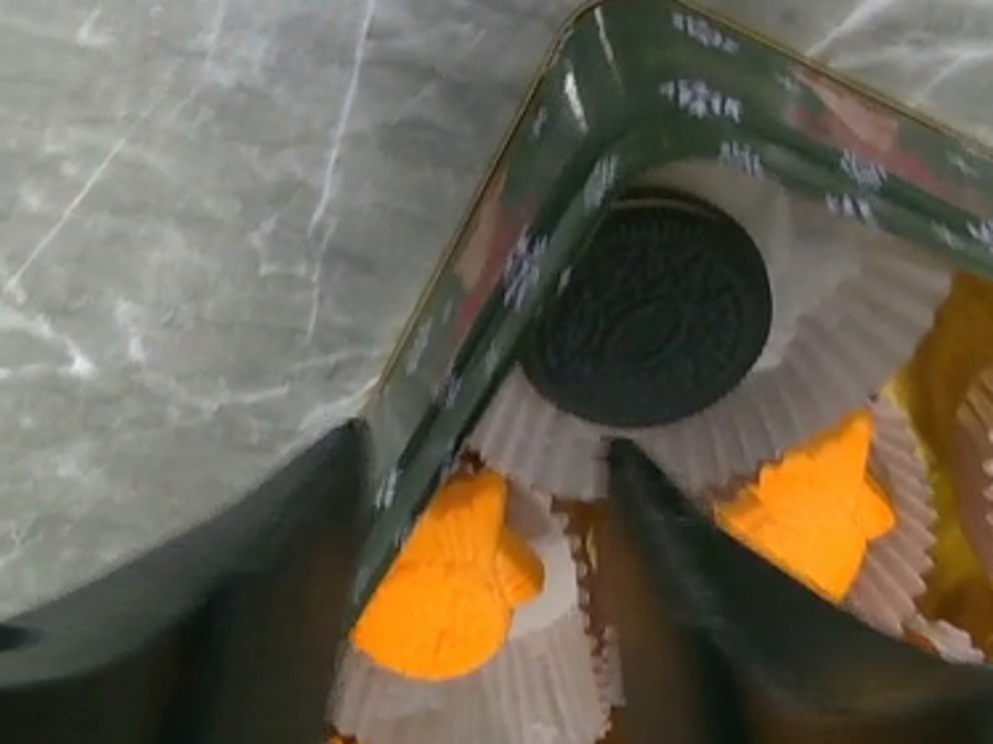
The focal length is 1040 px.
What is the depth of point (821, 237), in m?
0.190
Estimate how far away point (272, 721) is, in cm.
9.0
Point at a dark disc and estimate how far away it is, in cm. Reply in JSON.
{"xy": [659, 322], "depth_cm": 18.0}
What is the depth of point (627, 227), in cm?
16.9
